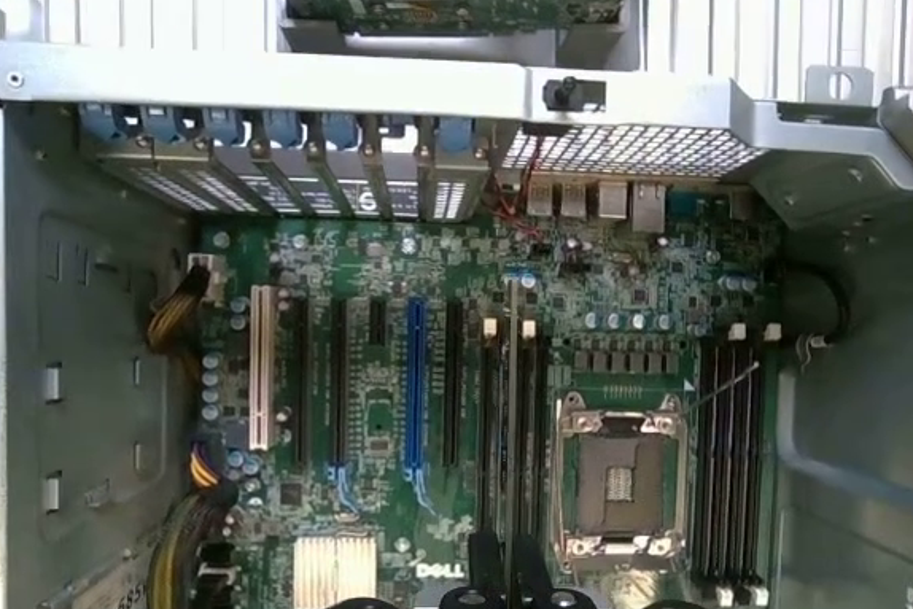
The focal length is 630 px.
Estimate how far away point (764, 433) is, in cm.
35.4
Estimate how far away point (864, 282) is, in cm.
28.8
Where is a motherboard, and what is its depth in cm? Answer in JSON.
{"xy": [419, 384], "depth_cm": 33.5}
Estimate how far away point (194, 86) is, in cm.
18.4
